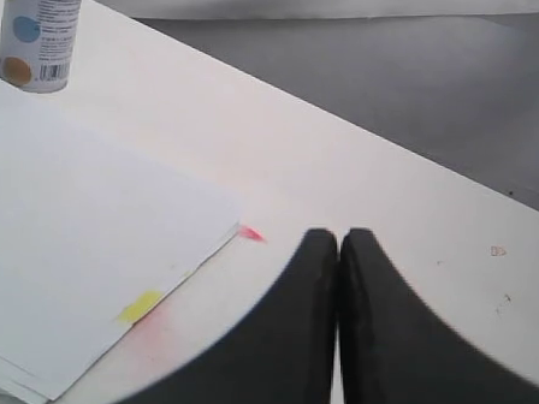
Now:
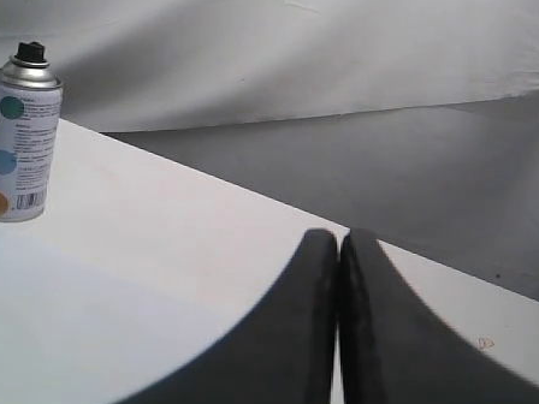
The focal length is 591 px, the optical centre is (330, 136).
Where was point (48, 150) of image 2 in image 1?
[72, 22]
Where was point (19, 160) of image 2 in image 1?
[43, 29]
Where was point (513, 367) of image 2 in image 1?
[523, 276]
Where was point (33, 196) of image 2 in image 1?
[56, 68]
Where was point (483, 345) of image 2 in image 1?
[495, 253]
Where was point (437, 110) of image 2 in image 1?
[470, 20]
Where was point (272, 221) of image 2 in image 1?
[293, 118]
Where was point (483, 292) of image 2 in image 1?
[498, 205]
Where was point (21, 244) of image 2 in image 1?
[44, 115]
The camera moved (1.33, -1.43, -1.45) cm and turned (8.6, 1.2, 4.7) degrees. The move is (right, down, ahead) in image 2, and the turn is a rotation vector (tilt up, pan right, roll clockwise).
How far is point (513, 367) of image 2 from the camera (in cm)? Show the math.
Same point in image 1: (523, 276)
Lens distortion: small
With the camera's turn undone = (523, 276) rotated by (-8.6, -1.2, -4.7) degrees = (533, 356)
Parallax in x = 533 - 513 = 20 px
Pixels from centre = 533 - 330 = 203 px
Depth = (focal length · move right - pixels from centre · move ahead) / parallax = (591 · 1.33 - 203 · (-1.45)) / 20 = (786.03 - (-294.35)) / 20 = 1080.38 / 20 = 54.0 cm
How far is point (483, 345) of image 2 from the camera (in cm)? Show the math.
Same point in image 1: (495, 253)
Lens distortion: small
With the camera's turn undone = (495, 253) rotated by (-8.6, -1.2, -4.7) degrees = (501, 333)
Parallax in x = 501 - 483 = 18 px
Pixels from centre = 501 - 330 = 171 px
Depth = (focal length · move right - pixels from centre · move ahead) / parallax = (591 · 1.33 - 171 · (-1.45)) / 18 = (786.03 - (-247.95)) / 18 = 1033.98 / 18 = 57.4 cm
